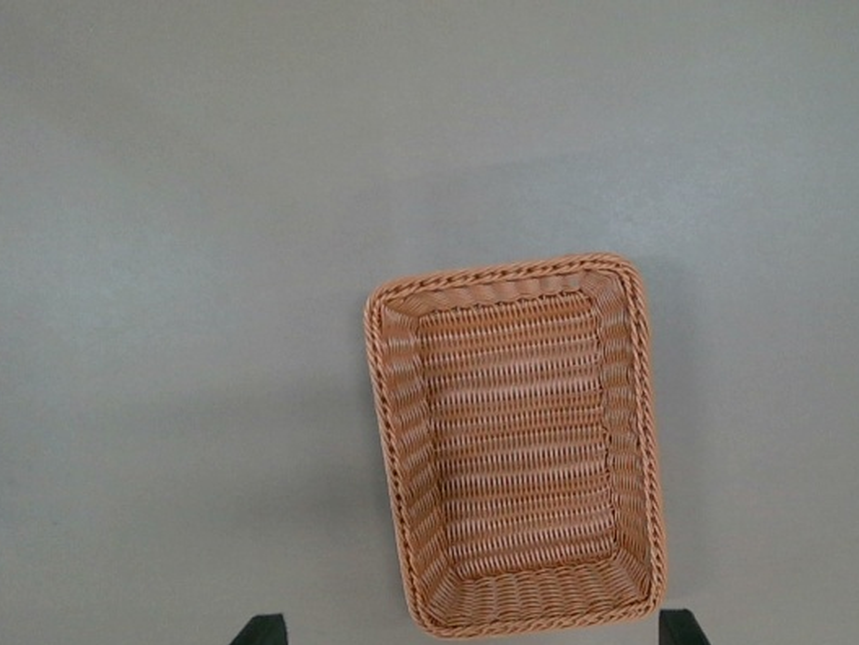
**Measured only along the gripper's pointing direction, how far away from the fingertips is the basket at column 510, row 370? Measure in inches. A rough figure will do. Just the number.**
18

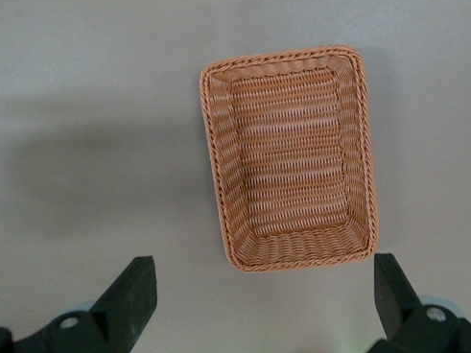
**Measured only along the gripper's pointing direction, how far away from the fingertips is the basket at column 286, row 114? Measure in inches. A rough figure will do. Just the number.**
18

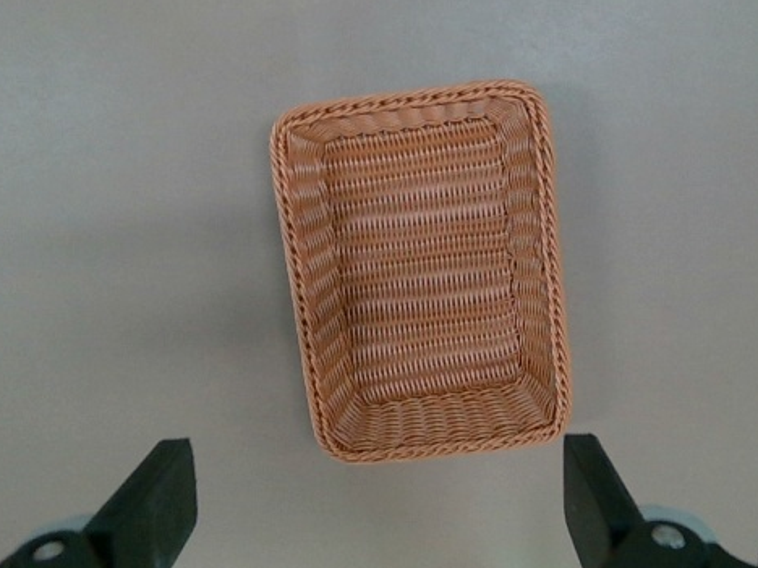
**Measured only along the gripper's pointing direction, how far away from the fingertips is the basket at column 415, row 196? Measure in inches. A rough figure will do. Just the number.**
18

